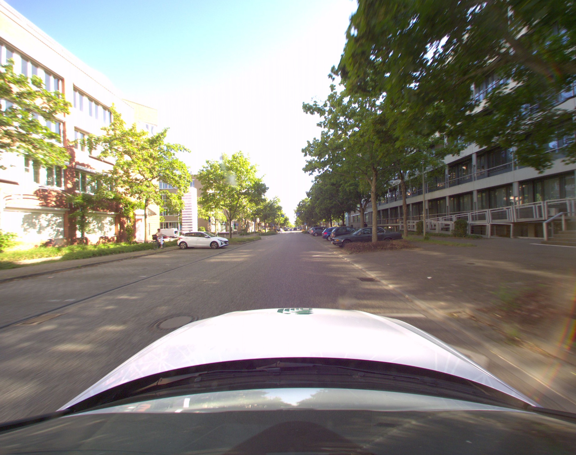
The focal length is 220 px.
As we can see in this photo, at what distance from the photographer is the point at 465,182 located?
2353 centimetres

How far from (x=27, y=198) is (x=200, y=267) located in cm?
1499

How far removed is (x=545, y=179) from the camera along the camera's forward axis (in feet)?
52.5

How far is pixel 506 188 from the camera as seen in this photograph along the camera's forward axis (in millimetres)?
19055

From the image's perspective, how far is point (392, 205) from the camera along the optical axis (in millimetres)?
38305

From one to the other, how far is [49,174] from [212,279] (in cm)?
1912

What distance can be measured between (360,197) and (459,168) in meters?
11.3

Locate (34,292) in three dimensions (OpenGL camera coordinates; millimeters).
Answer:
(-6913, -1755, -5792)

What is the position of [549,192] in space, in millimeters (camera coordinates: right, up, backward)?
(18950, 2420, -15845)

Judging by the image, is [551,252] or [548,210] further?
[548,210]

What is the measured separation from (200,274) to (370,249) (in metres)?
8.79

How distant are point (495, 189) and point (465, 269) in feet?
65.3

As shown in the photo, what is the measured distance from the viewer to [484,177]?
21.2 meters

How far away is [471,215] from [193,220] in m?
35.6

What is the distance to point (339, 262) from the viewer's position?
31.6 feet

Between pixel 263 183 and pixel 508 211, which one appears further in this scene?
pixel 263 183

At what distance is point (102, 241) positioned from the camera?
19720 mm

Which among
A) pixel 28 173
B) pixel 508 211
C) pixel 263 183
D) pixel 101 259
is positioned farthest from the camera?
pixel 263 183

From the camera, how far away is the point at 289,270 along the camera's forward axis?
764cm

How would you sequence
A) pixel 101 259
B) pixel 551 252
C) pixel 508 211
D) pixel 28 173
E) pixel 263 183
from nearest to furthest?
pixel 551 252, pixel 101 259, pixel 28 173, pixel 508 211, pixel 263 183

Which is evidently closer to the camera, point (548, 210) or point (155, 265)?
point (155, 265)

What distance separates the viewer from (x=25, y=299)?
17.3 feet

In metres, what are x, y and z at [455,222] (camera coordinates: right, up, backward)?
(12.94, 0.30, -17.05)
